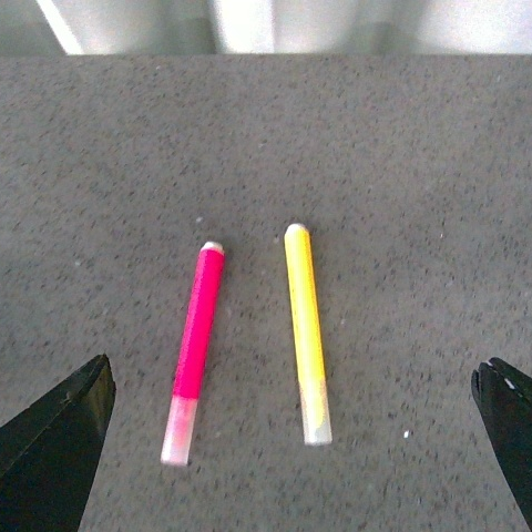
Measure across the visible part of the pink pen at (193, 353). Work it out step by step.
Physical span: about 13.4 cm
Edge pixels: (173, 465), (213, 243)
Span in the image = sqrt((213 - 173)^2 + (465 - 243)^2) = 226 px
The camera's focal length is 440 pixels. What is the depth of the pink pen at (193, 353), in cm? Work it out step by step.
Distance from the camera = focal length * physical span / span in the image = 440 * 13.4 / 226 = 26.1 cm
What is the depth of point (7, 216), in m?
0.316
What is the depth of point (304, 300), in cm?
26.9
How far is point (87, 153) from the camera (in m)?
0.328
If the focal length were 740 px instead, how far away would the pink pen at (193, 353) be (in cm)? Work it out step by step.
Distance from the camera = focal length * physical span / span in the image = 740 * 13.4 / 226 = 43.9 cm
